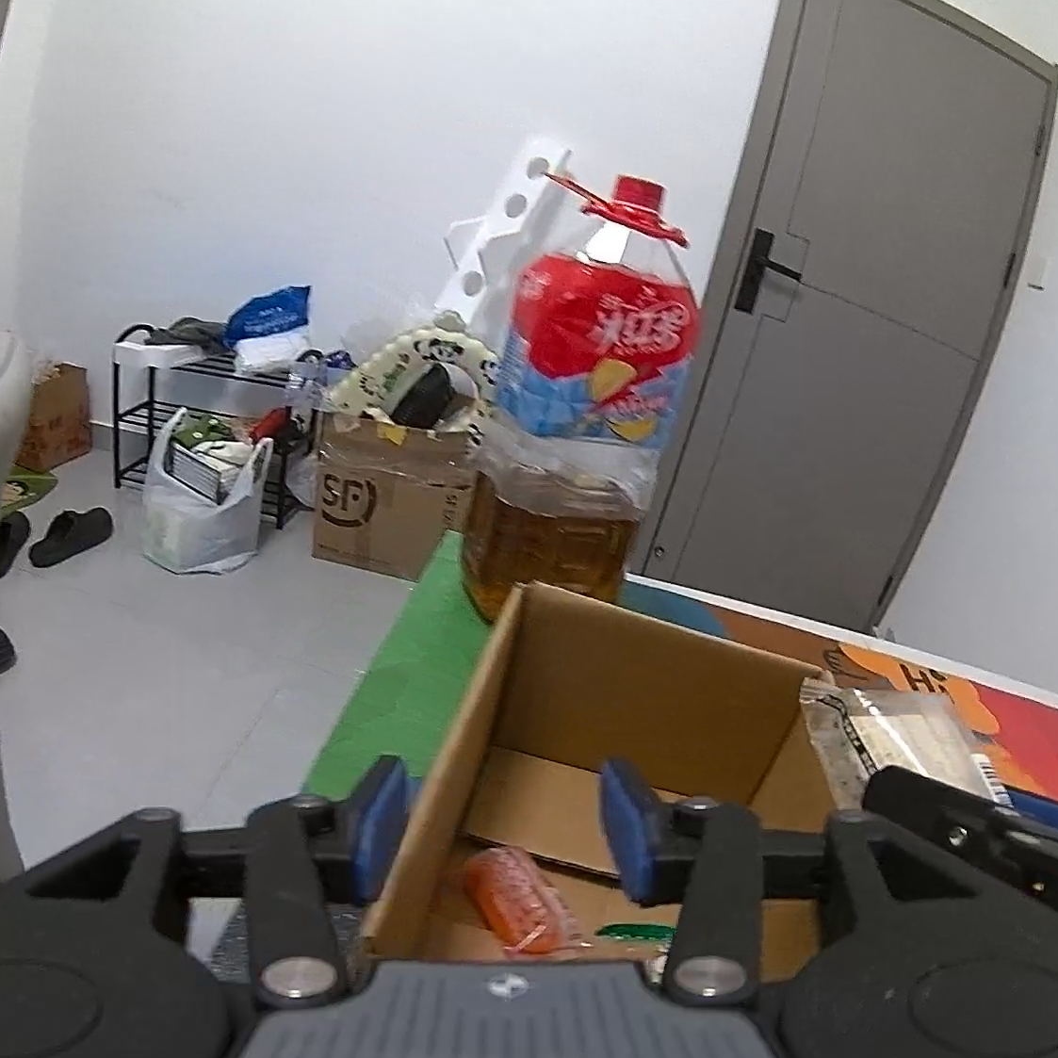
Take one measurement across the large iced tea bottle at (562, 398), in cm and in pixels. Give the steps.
Physical size ≈ 10.6 cm
Edge pixels: (498, 382), (671, 425)
Size in pixels = √((671 − 498)² + (425 − 382)²) = 178 px
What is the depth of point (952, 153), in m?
1.295
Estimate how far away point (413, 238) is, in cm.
167.3
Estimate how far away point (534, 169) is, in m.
1.498
